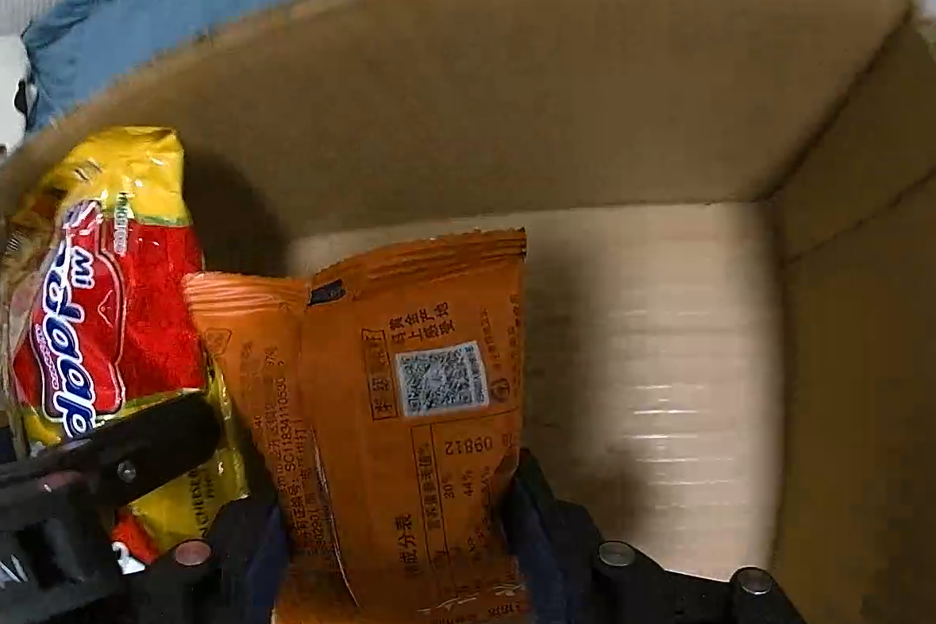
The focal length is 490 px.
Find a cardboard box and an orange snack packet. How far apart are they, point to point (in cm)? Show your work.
Cardboard box: pixel (768, 193), depth ≈ 12.0 cm
Orange snack packet: pixel (411, 364), depth ≈ 9.5 cm
Offset across the image ≈ 12.6 cm
Depth offset = 12.0 - 9.5 = 2.5 cm
Distance = √(offset across the image² + depth offset²) = √(12.6² + 2.5²) = 12.8 cm
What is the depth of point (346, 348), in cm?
9.9
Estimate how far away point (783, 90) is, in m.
0.068
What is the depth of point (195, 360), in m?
0.118
